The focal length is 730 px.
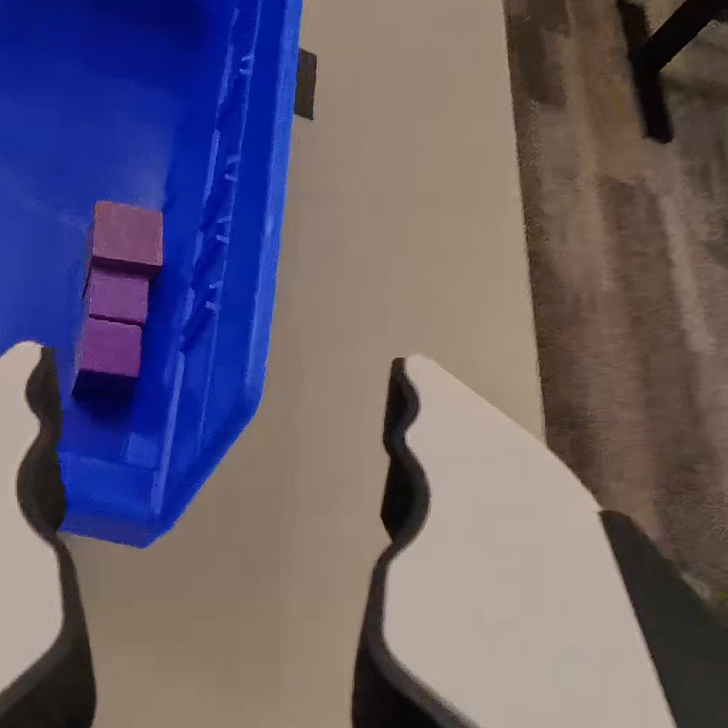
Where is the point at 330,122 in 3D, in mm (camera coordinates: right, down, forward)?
(-21, -117, 368)

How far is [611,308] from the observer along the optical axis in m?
1.758

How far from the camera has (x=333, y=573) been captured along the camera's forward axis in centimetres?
25.7

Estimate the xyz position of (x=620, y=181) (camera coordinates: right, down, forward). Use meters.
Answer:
(0.598, -0.445, 2.009)

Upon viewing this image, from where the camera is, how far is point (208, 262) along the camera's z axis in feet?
0.688

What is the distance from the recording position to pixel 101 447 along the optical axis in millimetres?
235

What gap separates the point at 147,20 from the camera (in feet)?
1.115

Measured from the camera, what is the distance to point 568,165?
1.941 meters

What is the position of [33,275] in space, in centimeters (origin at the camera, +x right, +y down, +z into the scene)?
(-12.3, -3.3, 25.3)

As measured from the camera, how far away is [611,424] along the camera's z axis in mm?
1581

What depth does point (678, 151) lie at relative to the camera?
2.199 meters

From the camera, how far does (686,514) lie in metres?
1.557
